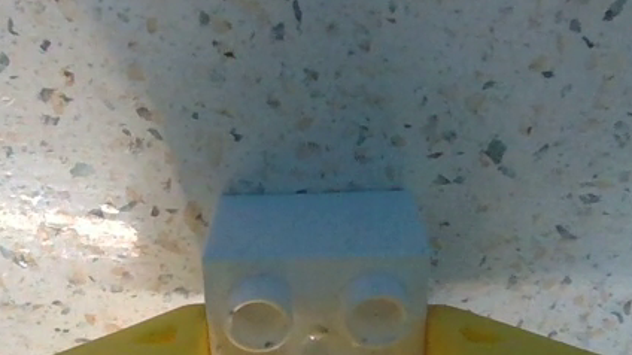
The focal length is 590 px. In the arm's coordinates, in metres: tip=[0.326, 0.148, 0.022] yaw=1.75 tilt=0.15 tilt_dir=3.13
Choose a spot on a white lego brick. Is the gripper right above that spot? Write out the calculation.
White lego brick: pixel (318, 255)
Spot straight below the gripper: (317, 336)
Offset right in the image ≈ 0.000 m
Offset up in the image ≈ 0.019 m
Image right, in the arm's axes = (cos(yaw), sin(yaw)) = (cos(1.75), sin(1.75)) = (-0.178, 0.984)
Image up, in the arm's axes = (-sin(yaw), cos(yaw)) = (-0.984, -0.178)
Move = offset right × image right + offset up × image up = 0.000 × (-0.178, 0.984) + 0.019 × (-0.984, -0.178) = (-0.019, -0.003) m
Target = tip + move = (0.326, 0.148) + (-0.019, -0.003) = (0.307, 0.145) m
Distance to move = √((-0.019)² + (-0.003)²) = 0.019 m
Lined up (within 0.02 m)? 0.019 < 0.02, so yes
